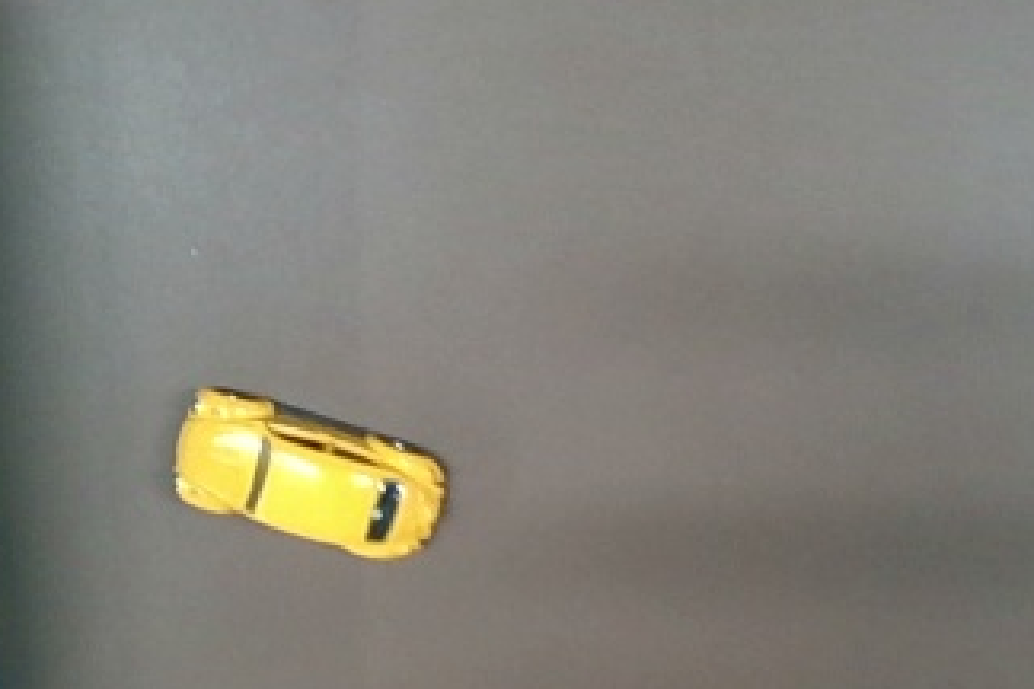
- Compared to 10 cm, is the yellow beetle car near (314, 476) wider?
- No.
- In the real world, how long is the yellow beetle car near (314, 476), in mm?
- 104 mm.
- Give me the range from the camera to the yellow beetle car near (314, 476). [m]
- 0.47 m.
